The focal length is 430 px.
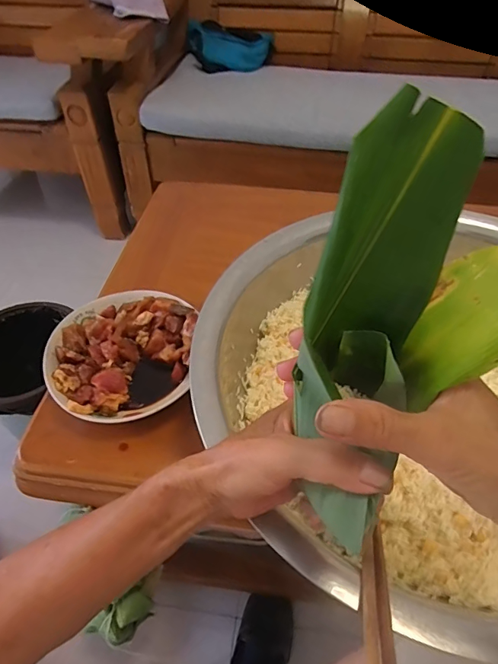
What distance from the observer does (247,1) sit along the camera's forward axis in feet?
4.25

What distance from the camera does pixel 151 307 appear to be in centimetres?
50.9

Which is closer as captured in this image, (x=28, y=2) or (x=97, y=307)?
(x=97, y=307)

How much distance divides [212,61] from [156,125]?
0.43 meters

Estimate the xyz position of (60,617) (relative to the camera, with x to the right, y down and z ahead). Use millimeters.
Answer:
(-108, 164, 244)

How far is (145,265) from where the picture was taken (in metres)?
0.61

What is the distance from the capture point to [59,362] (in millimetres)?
458

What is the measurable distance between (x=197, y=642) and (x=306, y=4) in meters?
1.63

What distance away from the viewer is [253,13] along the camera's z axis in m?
1.31

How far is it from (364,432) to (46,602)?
20.5 centimetres

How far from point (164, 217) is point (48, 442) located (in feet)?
1.24

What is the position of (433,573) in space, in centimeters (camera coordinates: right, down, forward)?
(13.5, 17.6, 31.0)

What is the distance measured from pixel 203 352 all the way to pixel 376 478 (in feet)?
0.67

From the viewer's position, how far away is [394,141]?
0.17 metres

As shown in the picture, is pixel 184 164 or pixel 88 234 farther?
pixel 88 234

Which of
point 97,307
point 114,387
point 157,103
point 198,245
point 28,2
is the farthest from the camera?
point 28,2

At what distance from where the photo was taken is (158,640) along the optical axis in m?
0.72

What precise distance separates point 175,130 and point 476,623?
3.790ft

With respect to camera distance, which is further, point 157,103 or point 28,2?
point 28,2

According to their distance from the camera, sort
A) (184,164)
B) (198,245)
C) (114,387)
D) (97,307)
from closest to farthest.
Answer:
1. (114,387)
2. (97,307)
3. (198,245)
4. (184,164)

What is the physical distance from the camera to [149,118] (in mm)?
1057

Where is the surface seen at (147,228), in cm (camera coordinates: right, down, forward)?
(-15.6, -15.8, 65.3)

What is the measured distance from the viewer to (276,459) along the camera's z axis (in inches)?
8.45
